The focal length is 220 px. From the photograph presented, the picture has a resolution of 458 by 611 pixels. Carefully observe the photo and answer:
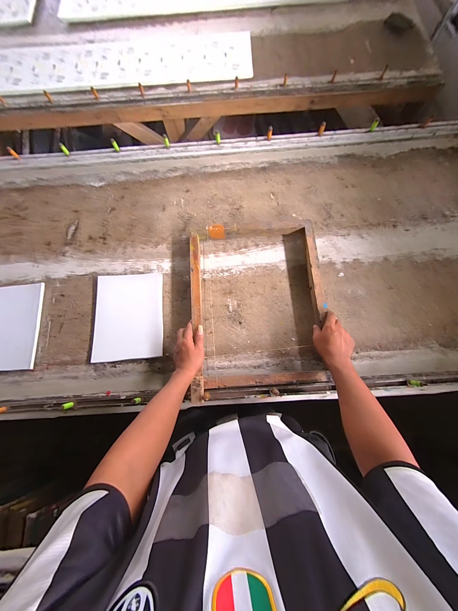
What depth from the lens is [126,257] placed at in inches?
29.88

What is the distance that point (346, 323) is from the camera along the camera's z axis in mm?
684

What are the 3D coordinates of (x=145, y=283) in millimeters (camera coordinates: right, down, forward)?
(-273, -71, 729)

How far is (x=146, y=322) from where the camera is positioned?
68.3cm

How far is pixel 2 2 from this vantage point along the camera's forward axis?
1066 mm

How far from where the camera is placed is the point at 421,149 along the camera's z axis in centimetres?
80.5

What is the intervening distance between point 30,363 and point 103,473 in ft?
1.708

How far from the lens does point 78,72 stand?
3.241 feet

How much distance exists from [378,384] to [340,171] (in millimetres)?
724

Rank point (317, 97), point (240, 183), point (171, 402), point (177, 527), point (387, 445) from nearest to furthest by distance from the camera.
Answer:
point (177, 527), point (387, 445), point (171, 402), point (240, 183), point (317, 97)

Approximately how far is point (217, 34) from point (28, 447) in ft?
7.303

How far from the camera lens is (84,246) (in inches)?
30.19

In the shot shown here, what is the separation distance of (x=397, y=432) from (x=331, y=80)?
4.155 ft

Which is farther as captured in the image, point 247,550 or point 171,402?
point 171,402

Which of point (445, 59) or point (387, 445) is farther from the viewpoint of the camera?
point (445, 59)

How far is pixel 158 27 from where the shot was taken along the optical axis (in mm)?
1047

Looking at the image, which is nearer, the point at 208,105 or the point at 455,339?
the point at 455,339

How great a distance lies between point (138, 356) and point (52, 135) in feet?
5.050

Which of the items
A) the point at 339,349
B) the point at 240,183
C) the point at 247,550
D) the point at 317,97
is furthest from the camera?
the point at 317,97

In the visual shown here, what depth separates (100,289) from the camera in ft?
2.370

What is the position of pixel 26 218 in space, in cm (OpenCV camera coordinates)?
(-72.3, -31.0, 79.7)

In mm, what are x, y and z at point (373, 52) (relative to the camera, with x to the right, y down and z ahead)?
(638, -1115, 981)

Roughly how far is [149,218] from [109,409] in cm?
62.4
